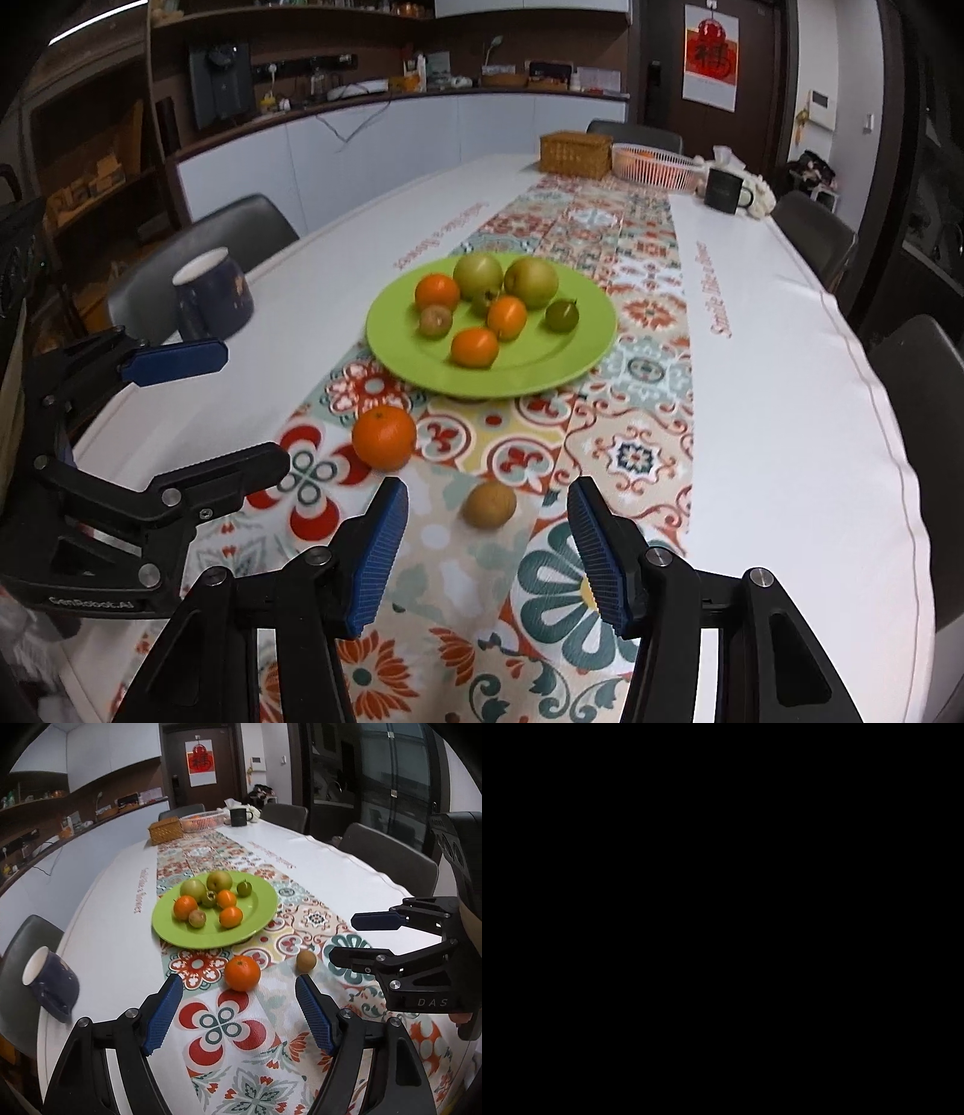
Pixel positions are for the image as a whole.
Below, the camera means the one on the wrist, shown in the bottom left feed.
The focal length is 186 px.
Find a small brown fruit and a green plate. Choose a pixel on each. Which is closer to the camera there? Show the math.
Small brown fruit: pixel (305, 961), depth: about 20.2 cm
Green plate: pixel (259, 906), depth: about 29.7 cm
Depths: 20.2 < 29.7
Answer: small brown fruit
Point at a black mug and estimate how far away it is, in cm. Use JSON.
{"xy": [238, 816], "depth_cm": 79.6}
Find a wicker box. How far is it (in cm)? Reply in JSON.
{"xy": [165, 830], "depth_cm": 72.9}
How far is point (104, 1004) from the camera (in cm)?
19.1
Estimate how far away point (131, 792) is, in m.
1.339
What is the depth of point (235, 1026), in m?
0.174
